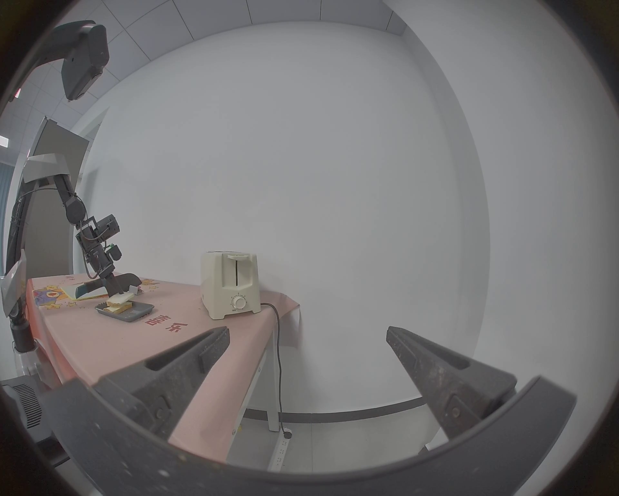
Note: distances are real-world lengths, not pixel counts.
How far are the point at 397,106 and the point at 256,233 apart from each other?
1.052 metres

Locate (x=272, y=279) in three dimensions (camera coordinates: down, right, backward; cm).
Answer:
(13.1, -14.5, -68.7)

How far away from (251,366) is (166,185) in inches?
37.18

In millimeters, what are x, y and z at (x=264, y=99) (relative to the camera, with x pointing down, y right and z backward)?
(-788, -230, -703)

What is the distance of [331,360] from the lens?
68.3 cm

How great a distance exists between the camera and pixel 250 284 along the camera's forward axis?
1.393 ft

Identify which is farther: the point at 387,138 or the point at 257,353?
the point at 387,138

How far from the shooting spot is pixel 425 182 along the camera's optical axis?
27.91 inches

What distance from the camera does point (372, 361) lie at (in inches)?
26.97

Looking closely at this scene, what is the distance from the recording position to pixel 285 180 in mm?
696

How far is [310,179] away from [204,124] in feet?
2.234

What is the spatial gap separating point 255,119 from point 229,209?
481 millimetres

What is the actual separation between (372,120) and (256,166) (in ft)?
2.089

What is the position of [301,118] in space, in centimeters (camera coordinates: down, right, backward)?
(-63.6, -3.2, -70.3)

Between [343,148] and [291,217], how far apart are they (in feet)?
1.333

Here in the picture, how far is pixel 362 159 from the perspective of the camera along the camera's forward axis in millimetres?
704

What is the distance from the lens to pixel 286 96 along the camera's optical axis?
70.5cm

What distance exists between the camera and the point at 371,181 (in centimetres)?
70.2

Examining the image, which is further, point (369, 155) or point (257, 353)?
point (369, 155)

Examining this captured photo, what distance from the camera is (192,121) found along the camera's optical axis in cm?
69.7
